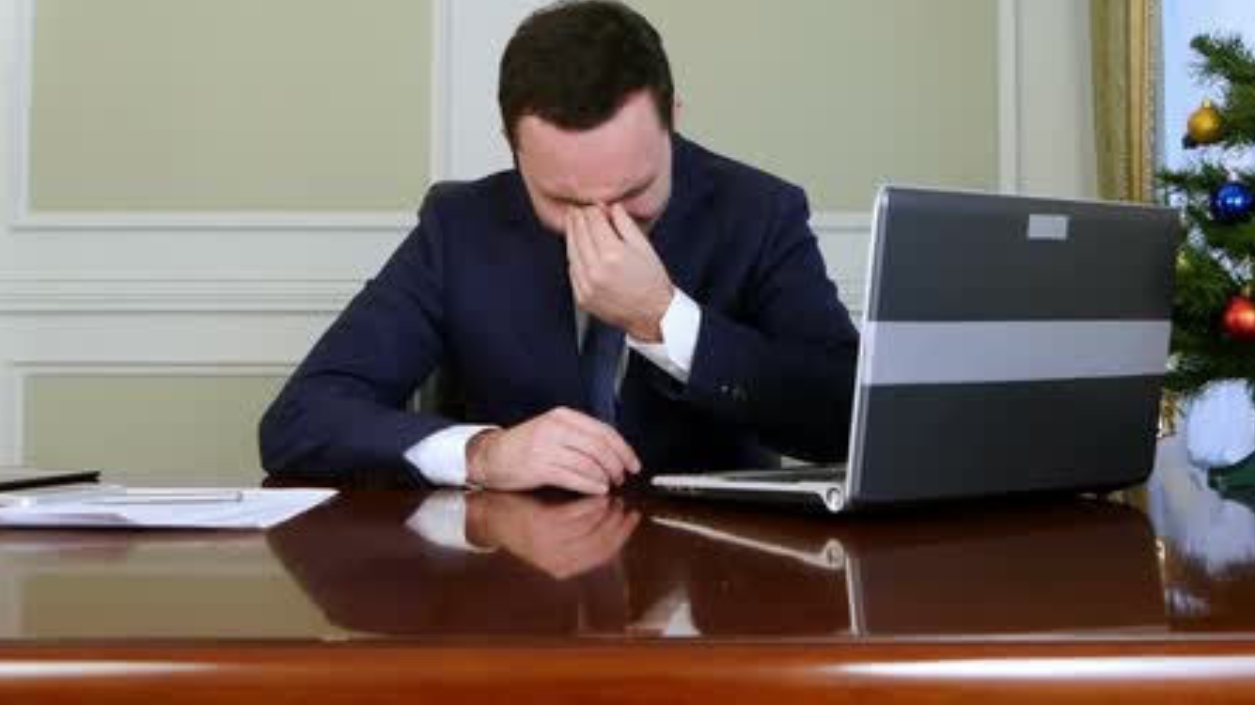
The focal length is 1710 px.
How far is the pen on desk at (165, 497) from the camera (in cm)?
140.2
